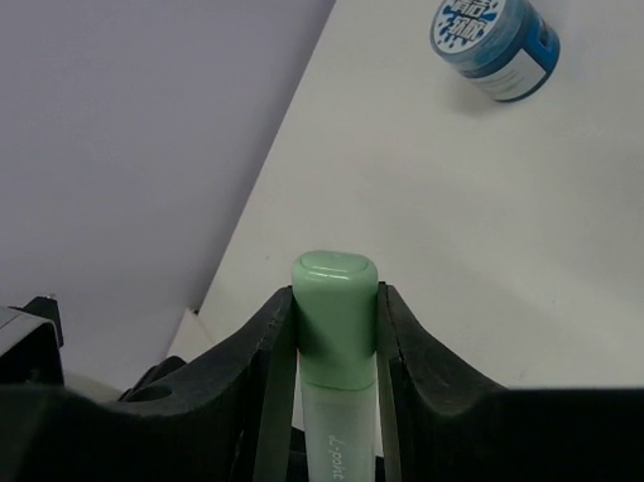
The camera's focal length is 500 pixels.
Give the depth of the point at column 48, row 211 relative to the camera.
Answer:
22.2 in
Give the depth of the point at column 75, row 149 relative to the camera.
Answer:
21.8 in
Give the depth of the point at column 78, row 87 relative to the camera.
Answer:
20.9 in
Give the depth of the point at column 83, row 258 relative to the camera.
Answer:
23.7 in
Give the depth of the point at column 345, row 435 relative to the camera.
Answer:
6.3 in
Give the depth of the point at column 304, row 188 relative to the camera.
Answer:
21.4 in
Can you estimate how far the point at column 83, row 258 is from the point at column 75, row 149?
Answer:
5.1 in
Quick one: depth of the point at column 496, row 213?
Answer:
13.6 in
